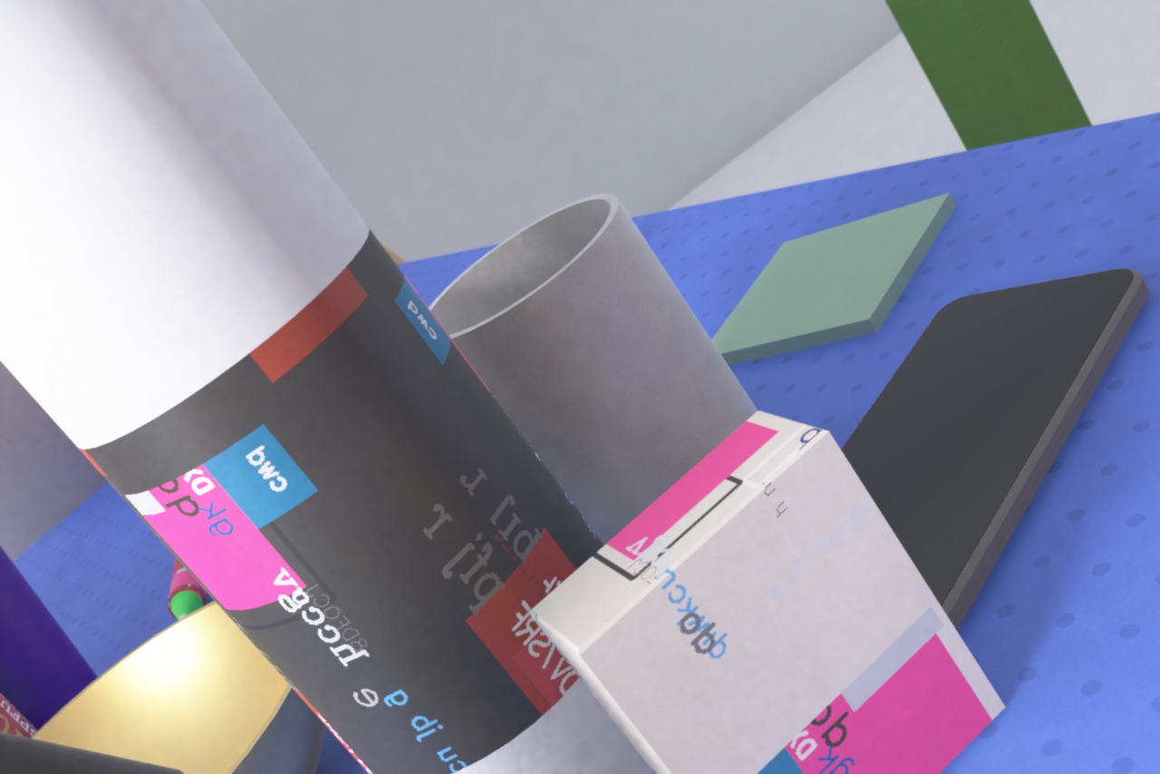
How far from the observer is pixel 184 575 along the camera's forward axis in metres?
0.676

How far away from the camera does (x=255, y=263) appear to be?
29.4 centimetres

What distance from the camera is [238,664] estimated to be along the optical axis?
1.667 ft

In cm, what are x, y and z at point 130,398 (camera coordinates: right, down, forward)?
(-9.8, 0.2, 29.5)

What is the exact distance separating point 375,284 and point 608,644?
0.351 ft

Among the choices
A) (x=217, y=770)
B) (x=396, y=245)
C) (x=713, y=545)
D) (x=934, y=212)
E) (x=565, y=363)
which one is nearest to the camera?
(x=713, y=545)

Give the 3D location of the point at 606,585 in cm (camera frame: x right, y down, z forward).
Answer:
(0.5, 4.0, 27.5)

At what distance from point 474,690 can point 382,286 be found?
9.9 cm

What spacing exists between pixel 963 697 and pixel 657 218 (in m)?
0.498

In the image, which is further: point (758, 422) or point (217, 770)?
point (217, 770)

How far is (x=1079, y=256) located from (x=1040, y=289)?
0.032 metres

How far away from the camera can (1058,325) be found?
407 mm

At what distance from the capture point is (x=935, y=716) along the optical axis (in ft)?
0.969

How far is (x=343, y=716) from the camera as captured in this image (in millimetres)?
337

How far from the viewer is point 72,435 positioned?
0.314 metres

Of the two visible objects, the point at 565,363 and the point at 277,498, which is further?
the point at 565,363

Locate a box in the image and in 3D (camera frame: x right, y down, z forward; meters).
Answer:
(769,624), at (0.039, 0.048, 0.276)

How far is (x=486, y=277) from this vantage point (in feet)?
1.525
